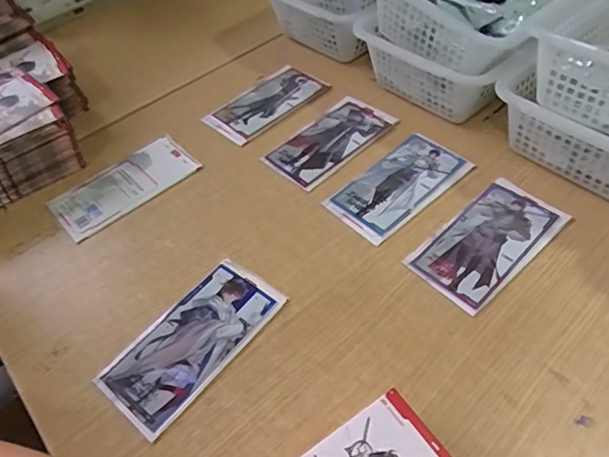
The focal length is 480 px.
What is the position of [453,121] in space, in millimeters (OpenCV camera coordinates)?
(185, -134, 601)

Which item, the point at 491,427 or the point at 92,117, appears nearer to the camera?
the point at 491,427

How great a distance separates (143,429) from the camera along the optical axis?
0.385 metres

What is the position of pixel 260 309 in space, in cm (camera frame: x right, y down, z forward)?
(-4.1, 7.5, 44.8)

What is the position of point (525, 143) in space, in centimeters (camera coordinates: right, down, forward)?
(24.4, -9.4, 53.4)

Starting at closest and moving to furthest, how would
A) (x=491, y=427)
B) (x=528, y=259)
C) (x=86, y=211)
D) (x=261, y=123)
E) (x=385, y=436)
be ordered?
(x=385, y=436)
(x=491, y=427)
(x=528, y=259)
(x=86, y=211)
(x=261, y=123)

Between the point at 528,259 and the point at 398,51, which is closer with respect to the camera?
the point at 528,259

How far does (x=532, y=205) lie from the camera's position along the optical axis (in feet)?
1.660

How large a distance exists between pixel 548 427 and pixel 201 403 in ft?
0.892

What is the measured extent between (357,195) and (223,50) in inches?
15.38

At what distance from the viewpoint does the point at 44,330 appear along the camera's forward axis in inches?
18.07

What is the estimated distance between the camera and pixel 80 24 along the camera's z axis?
0.847m

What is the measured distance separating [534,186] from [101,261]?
47.1 centimetres

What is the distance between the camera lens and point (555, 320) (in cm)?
42.3

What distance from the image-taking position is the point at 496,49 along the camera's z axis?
1.662 feet

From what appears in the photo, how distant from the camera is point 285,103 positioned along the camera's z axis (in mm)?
653

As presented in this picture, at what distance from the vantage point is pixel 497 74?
533 mm

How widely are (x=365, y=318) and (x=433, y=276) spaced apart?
80mm

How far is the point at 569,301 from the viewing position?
0.435 m

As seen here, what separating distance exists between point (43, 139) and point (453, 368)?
496 mm

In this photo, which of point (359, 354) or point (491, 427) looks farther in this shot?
point (359, 354)

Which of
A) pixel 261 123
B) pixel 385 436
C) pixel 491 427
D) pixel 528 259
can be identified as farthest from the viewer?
pixel 261 123

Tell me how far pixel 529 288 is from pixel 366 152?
23.8cm
